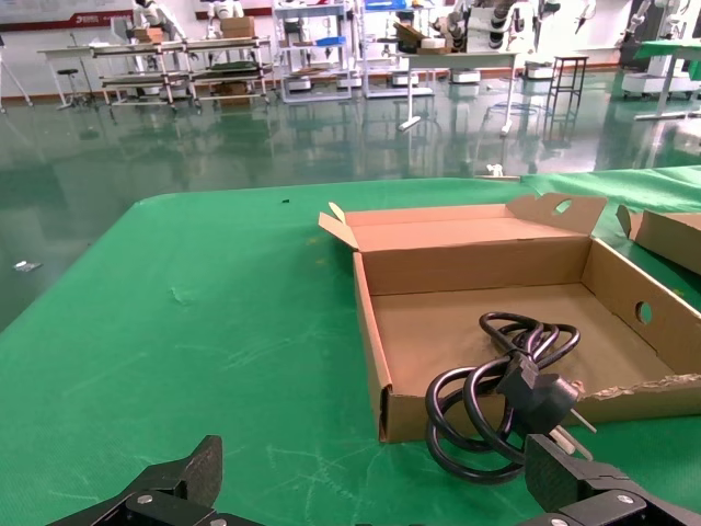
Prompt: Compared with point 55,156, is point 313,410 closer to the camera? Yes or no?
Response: Yes

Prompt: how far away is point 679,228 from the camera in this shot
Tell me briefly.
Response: Somewhere near 0.46m.

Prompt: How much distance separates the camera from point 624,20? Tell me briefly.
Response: 4.76m, roughly.

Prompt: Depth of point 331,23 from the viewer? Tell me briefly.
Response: It's about 4.58m away.

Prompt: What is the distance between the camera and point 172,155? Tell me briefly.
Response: Roughly 3.43m.

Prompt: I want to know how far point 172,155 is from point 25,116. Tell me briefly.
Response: Around 2.81m, point to point.

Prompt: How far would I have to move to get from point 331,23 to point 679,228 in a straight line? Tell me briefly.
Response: Estimated: 4.85m.

